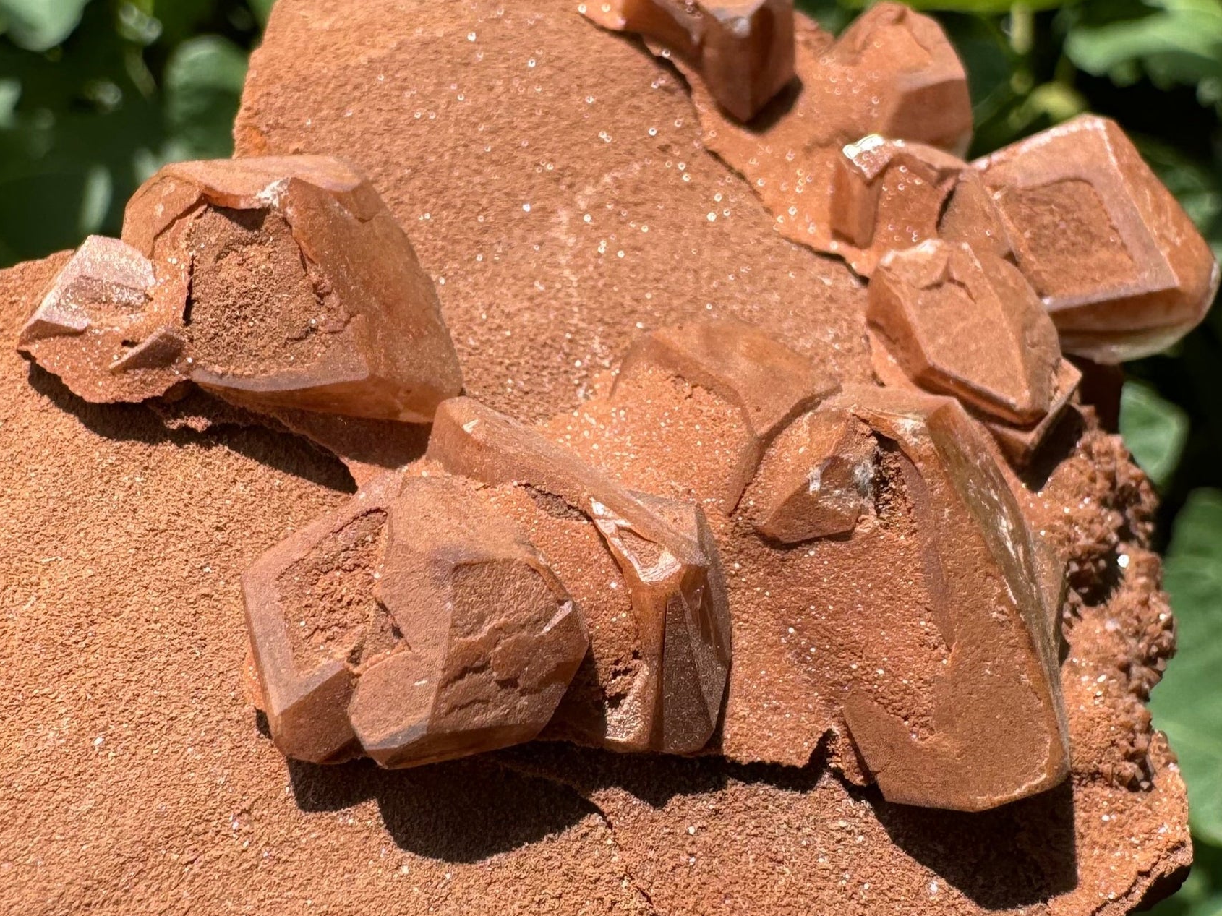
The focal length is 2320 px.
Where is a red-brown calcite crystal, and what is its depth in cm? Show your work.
Position in the image: (963, 626)
Endpoints: (938, 398), (980, 807)
Size in the image = sqrt((980 - 938)**2 + (807 - 398)**2) = 411 px
Actual size ~ 2.6 cm
Distance from the camera = focal length * actual size / size in the image = 2320 * 2.6 / 411 = 14.7 cm
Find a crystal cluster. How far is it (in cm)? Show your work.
Position in the image: (677, 422)
Endpoints: (69, 388), (1201, 312)
Size in the image = sqrt((1201 - 69)**2 + (388 - 312)**2) = 1135 px
Actual size ~ 7.3 cm
Distance from the camera = focal length * actual size / size in the image = 2320 * 7.3 / 1135 = 14.9 cm
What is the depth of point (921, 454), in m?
0.146
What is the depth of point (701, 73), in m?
0.171
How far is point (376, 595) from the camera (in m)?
0.140
